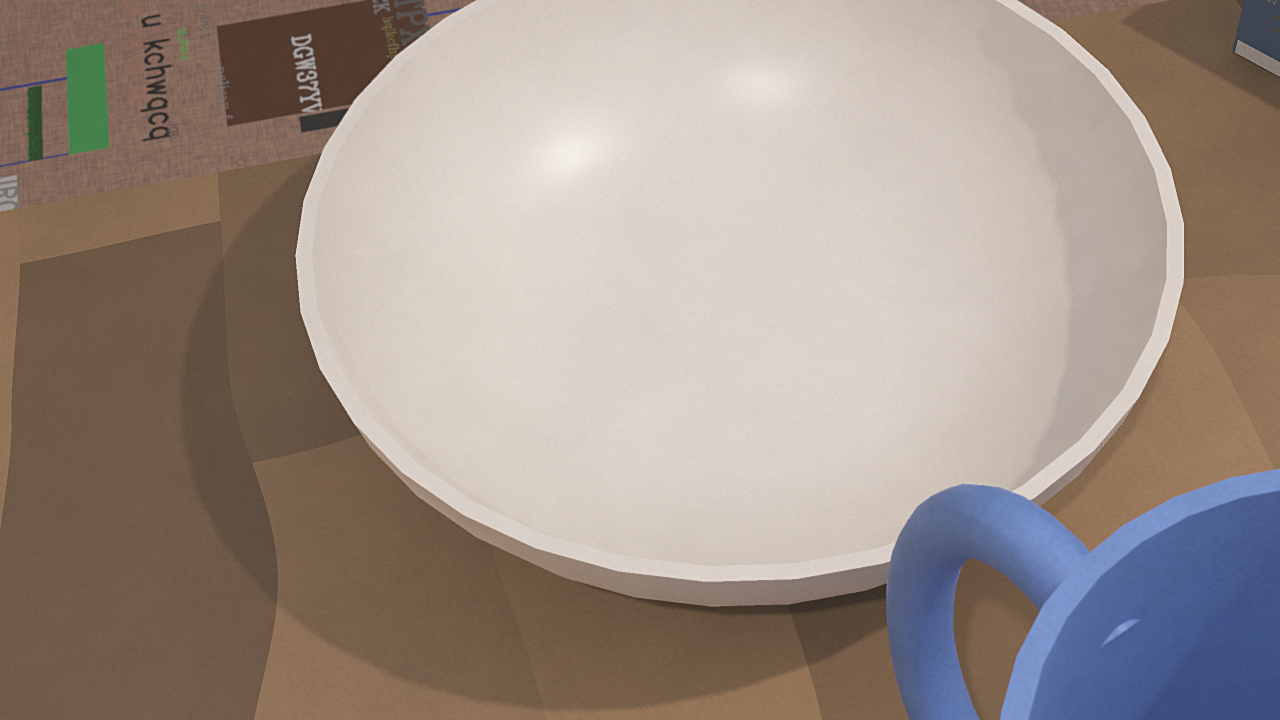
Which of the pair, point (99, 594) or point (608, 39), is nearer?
point (99, 594)

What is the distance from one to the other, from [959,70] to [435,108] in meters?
0.109

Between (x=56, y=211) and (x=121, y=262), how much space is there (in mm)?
23

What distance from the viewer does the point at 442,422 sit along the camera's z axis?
1.226ft

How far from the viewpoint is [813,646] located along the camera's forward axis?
1.167 ft

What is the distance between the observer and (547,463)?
14.86 inches

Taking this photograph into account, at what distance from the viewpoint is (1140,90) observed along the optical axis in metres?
0.443

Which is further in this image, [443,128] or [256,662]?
[443,128]

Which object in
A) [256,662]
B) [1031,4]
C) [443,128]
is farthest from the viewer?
[1031,4]

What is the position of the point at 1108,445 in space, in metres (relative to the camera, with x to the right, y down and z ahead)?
(0.090, 0.016, 0.381)

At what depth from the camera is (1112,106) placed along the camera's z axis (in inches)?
15.01

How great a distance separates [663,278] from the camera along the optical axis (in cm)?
40.9

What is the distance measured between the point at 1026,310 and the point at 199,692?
0.568 ft

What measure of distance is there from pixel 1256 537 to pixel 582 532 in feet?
0.480

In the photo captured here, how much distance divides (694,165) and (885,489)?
9.2cm

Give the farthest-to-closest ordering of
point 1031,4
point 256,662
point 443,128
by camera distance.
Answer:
1. point 1031,4
2. point 443,128
3. point 256,662

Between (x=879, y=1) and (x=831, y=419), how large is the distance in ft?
0.309

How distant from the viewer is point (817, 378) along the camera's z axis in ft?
1.279

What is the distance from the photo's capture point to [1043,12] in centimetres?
146.7

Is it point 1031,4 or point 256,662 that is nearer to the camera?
point 256,662

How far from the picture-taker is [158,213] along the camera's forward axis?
43.4cm

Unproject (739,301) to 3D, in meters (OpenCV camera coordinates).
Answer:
(0.020, -0.012, 0.404)

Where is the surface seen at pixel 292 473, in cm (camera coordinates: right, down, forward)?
(-6.8, 2.2, 38.6)
